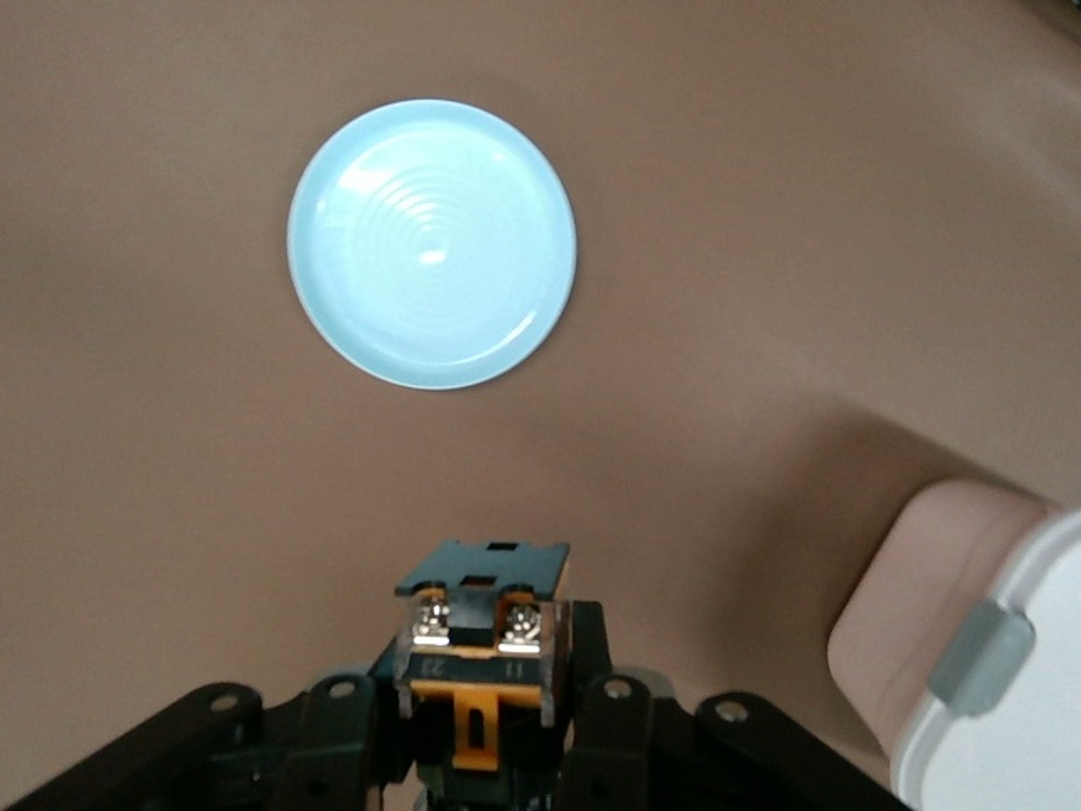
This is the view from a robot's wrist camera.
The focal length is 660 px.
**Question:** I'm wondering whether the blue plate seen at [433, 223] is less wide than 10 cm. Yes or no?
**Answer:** no

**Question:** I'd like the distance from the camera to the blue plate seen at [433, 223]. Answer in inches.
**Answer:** 17.3 in

